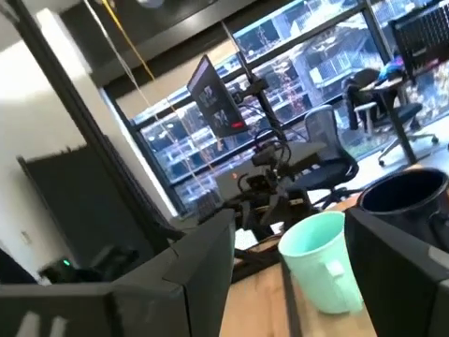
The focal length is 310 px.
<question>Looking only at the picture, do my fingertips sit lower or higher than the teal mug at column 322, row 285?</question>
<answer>higher</answer>
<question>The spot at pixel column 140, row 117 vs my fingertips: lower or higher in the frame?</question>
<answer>higher</answer>
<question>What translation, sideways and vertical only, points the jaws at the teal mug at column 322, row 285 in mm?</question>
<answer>right 50 / down 171</answer>
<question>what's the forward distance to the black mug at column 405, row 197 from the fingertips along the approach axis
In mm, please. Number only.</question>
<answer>246</answer>
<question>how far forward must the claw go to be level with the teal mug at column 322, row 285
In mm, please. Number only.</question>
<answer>161</answer>
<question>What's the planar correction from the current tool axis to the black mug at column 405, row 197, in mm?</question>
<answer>right 165 / down 111</answer>
